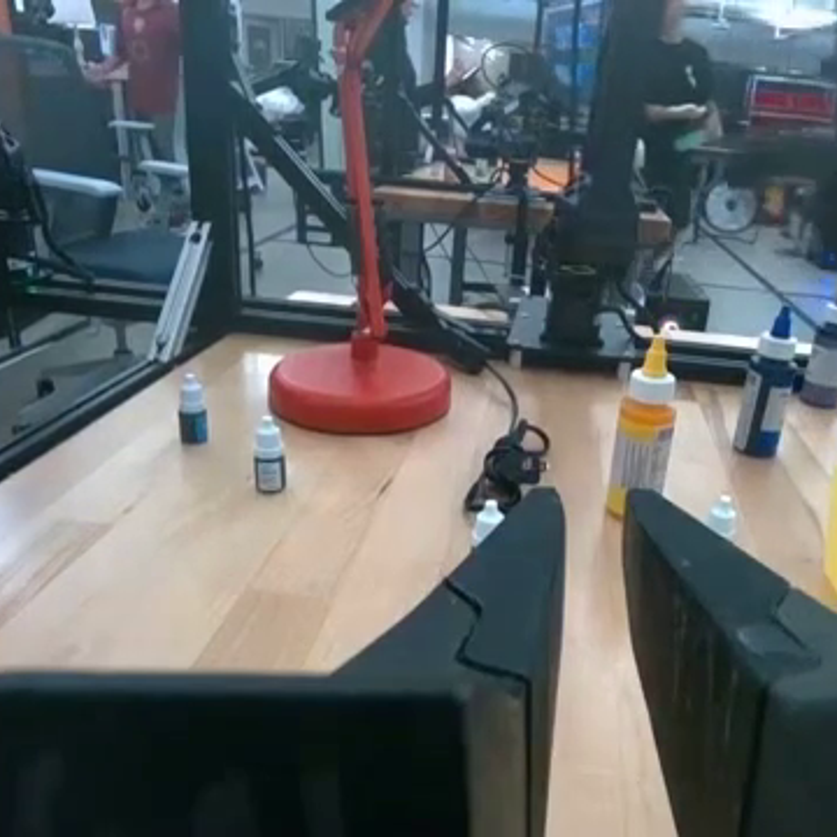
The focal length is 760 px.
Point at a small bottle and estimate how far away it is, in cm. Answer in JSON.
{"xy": [268, 433], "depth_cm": 49.1}
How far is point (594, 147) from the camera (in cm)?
66.4
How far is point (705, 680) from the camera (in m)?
0.072
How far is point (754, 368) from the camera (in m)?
0.589
